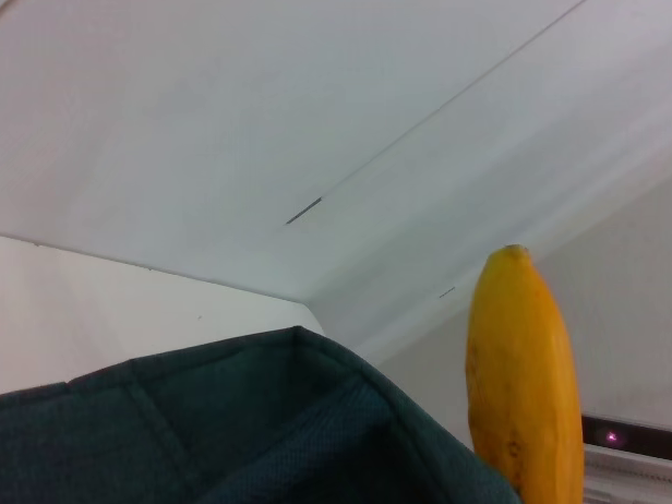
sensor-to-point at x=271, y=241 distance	65.8 centimeters
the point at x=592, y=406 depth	140.3 centimeters
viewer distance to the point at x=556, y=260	144.9 centimeters
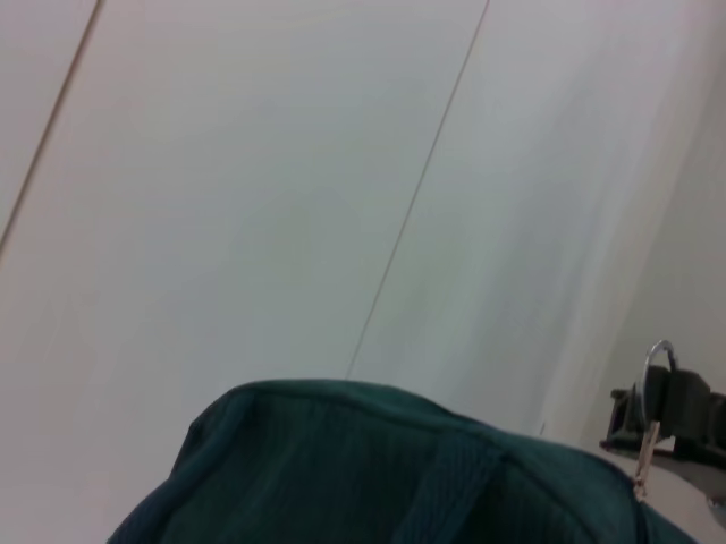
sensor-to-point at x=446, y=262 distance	75.4 centimeters
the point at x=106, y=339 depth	42.6 centimeters
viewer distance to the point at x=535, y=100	80.9 centimeters
